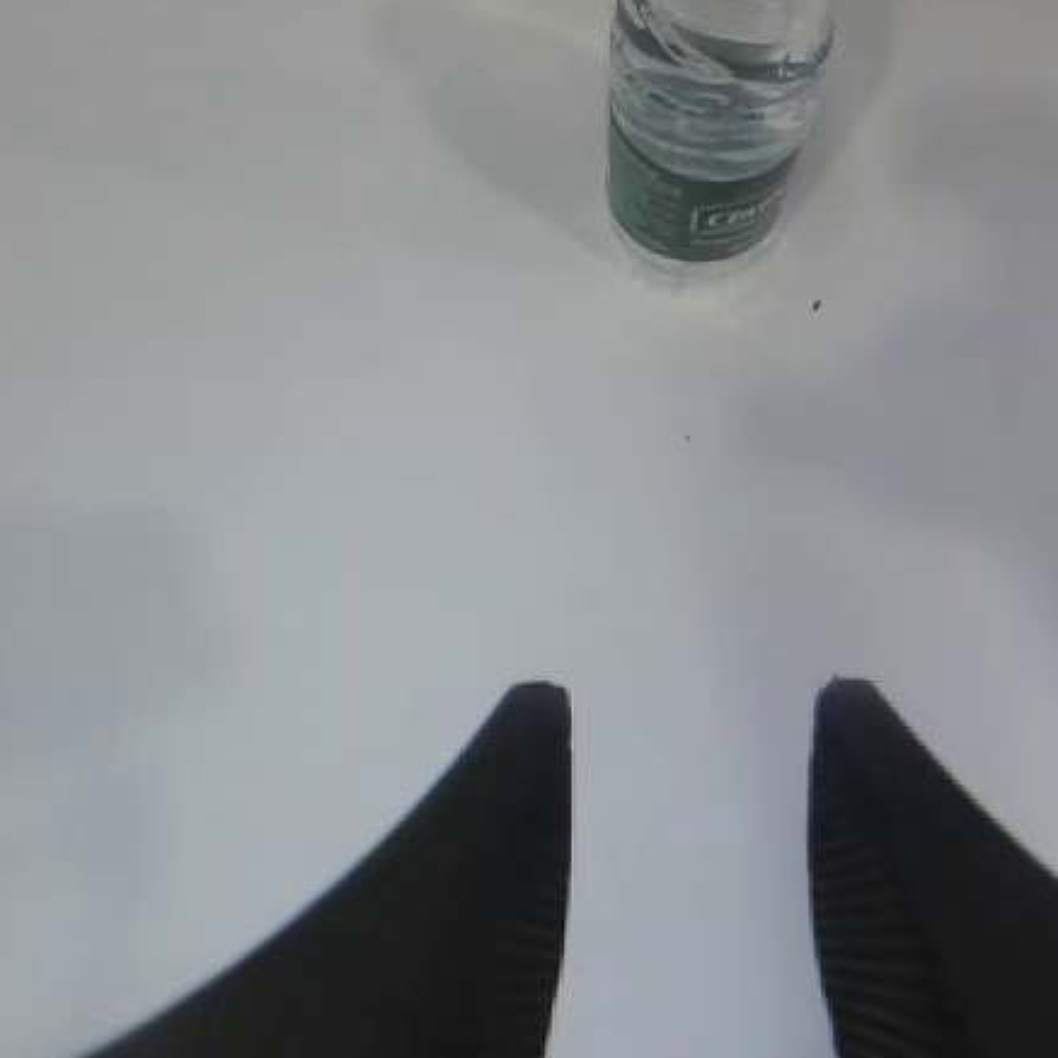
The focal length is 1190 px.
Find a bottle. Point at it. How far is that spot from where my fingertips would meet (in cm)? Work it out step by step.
Where the fingertips would meet: pixel (693, 768), depth ≈ 12.0 cm
Bottle: pixel (717, 110), depth ≈ 31.2 cm
Forward = object depth − fingertip depth = 31.2 − 12.0 = 19.2 cm
Right of the fingertips ≈ 1.0 cm
Down from the fingertips ≈ -12.2 cm
Straight-line distance = √(forward² + right² + down²) = √(19.2² + 1.0² + (-12.2)²) = 22.8 cm
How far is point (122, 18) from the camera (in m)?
0.430
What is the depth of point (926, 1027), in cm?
7.5
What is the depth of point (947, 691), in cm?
38.1
